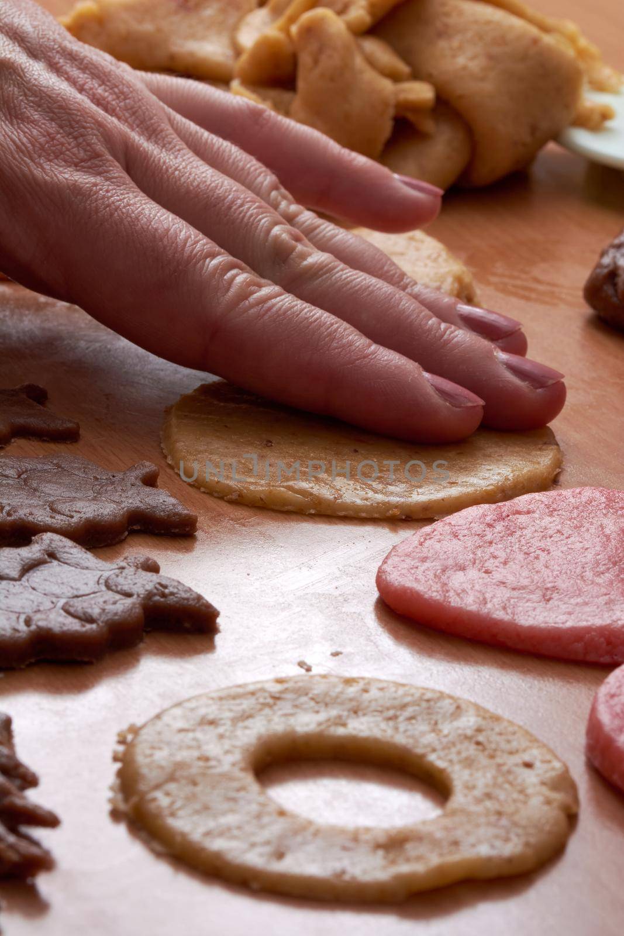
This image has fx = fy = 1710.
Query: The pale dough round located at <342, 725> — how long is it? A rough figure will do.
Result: 76 mm
